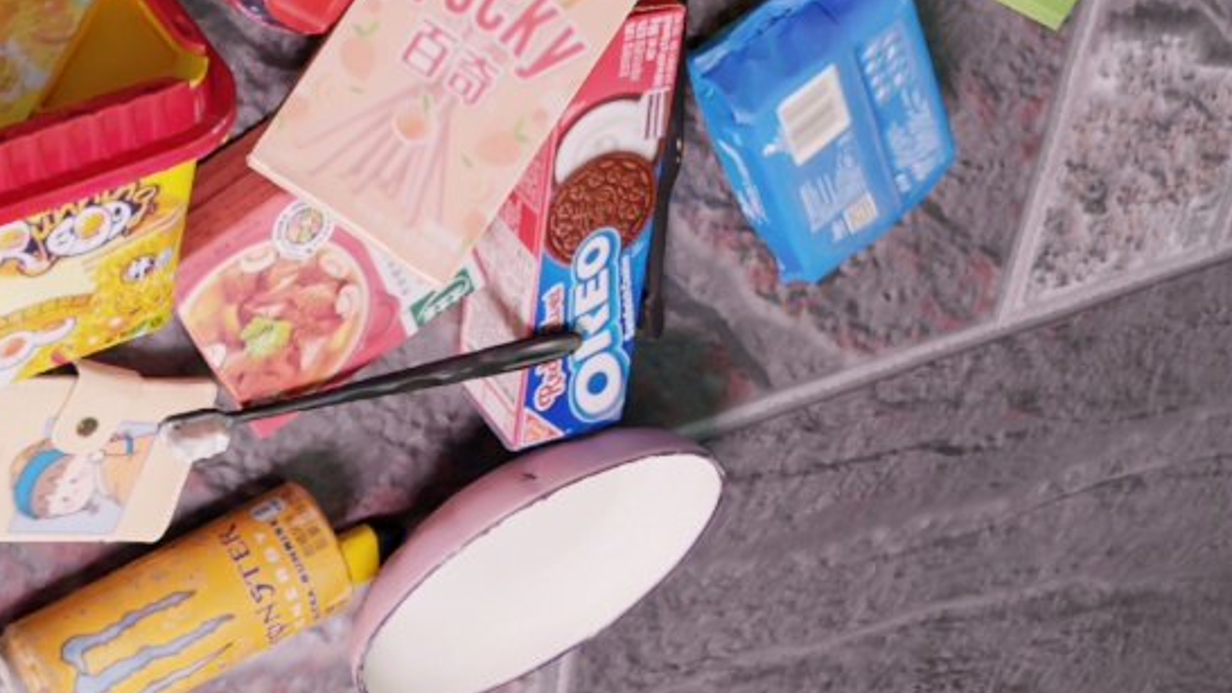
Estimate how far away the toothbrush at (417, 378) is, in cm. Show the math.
Edges: (165, 437), (581, 343)
Real span across the view ≈ 16.5 cm
Span in the image = √((581 − 165)² + (437 − 343)²) = 426 px
Focal length ≈ 2070 px
Depth = focal length × real span / span in the image = 2070 × 16.5 / 426 = 80.2 cm
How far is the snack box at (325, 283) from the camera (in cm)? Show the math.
Edges: (201, 165), (431, 321)
Real span across the view ≈ 10.8 cm
Span in the image = √((431 − 201)² + (321 − 165)²) = 278 px
Depth = focal length × real span / span in the image = 2070 × 10.8 / 278 = 80.4 cm
